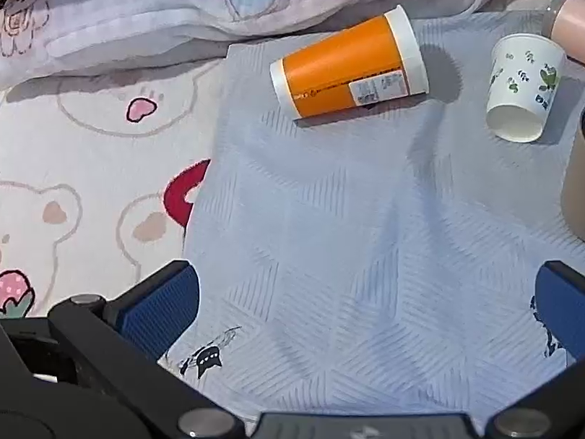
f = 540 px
Operator: Were the white paper cup @ (524, 89) and the orange cup @ (350, 71) swapped, would the camera then see the white paper cup @ (524, 89) to the left or right of the orange cup @ (350, 71)?
Robot: left
Operator: If this image were mirrored top-to-bottom, would the orange cup @ (350, 71) then be to the left or right of the white paper cup @ (524, 89)?
Robot: left
